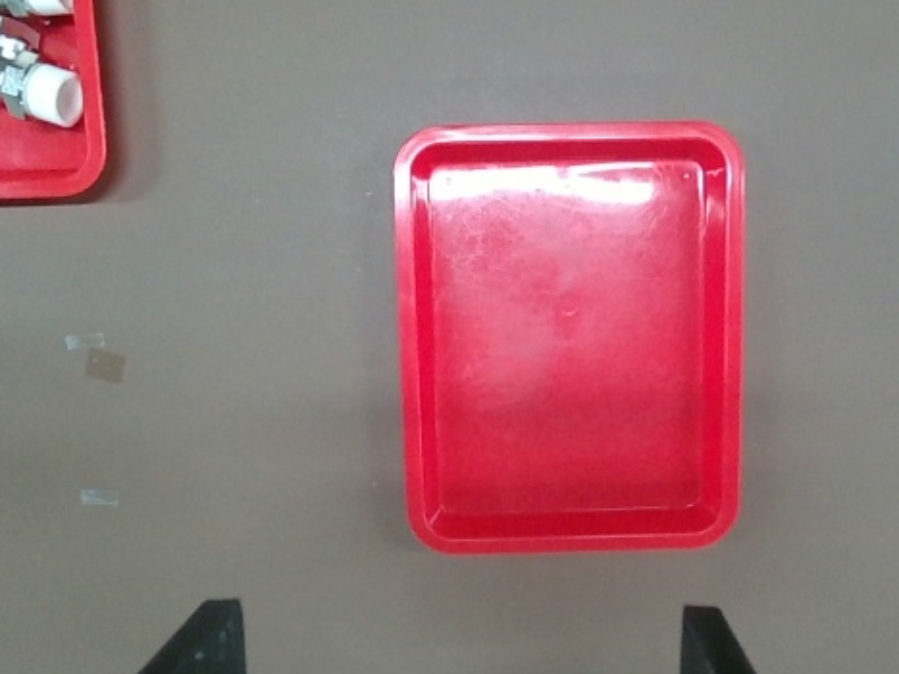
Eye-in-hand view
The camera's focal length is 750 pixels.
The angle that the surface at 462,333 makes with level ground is 0 deg.
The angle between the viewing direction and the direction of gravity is 8 deg.
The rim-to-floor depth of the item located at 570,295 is 3 centimeters.
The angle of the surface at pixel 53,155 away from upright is 88 deg.
